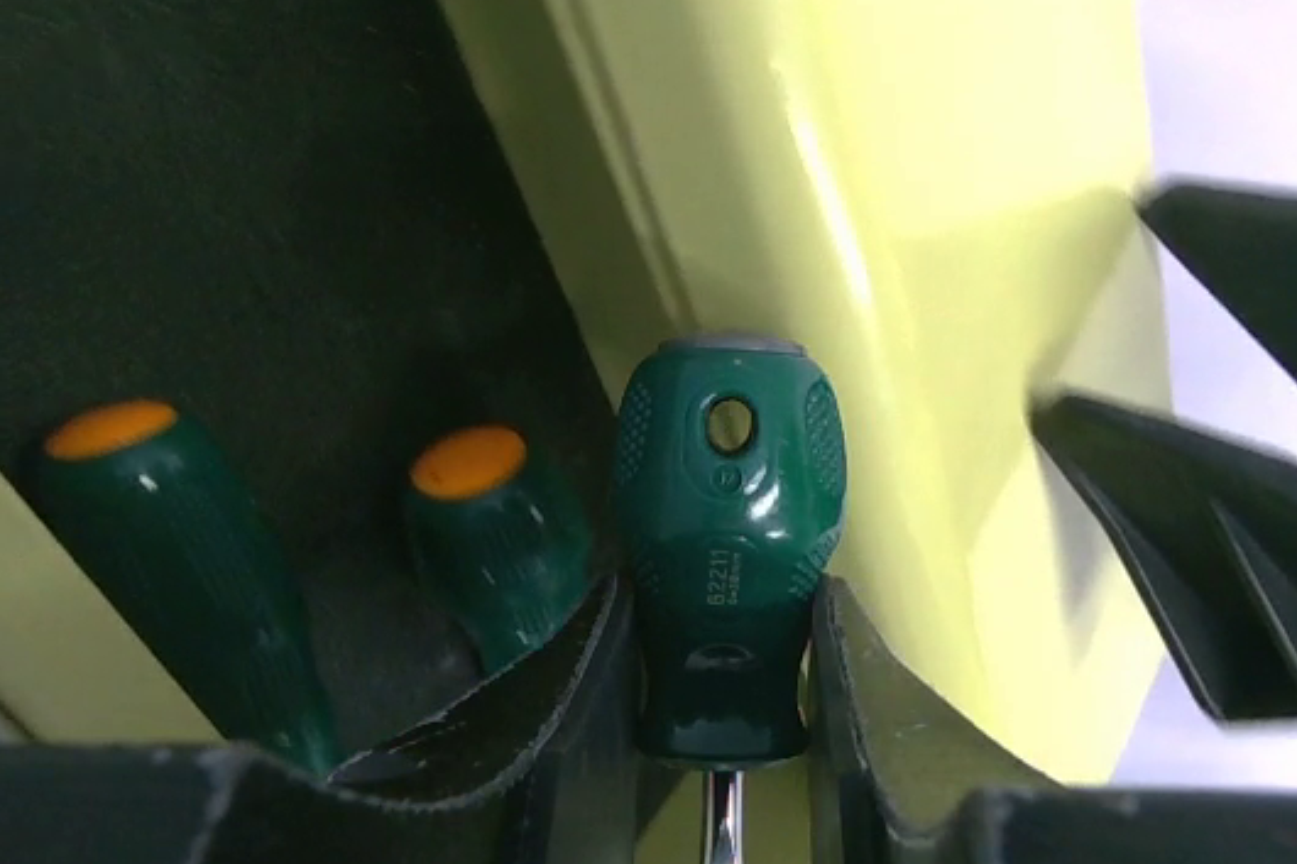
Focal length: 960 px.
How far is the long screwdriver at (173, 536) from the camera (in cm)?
15.2
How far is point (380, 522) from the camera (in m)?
0.191
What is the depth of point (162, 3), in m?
0.153
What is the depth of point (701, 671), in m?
0.130
